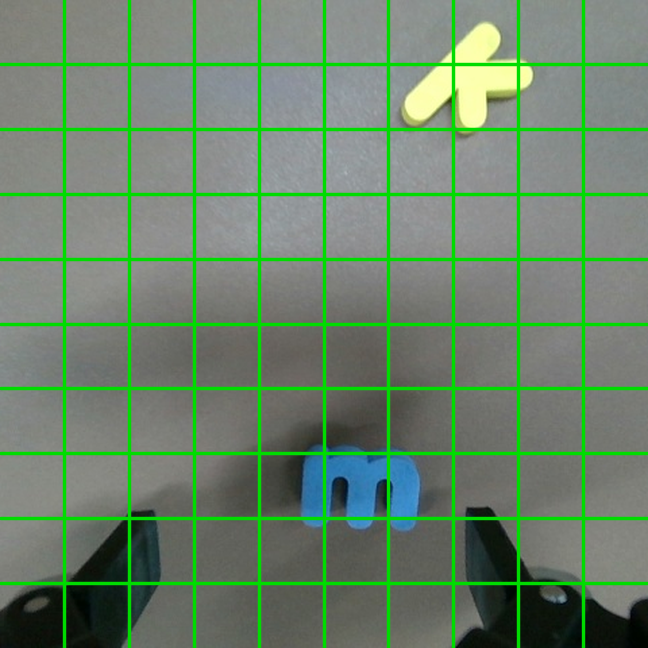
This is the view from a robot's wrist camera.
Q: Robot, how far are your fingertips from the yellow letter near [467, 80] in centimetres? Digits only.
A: 13.6
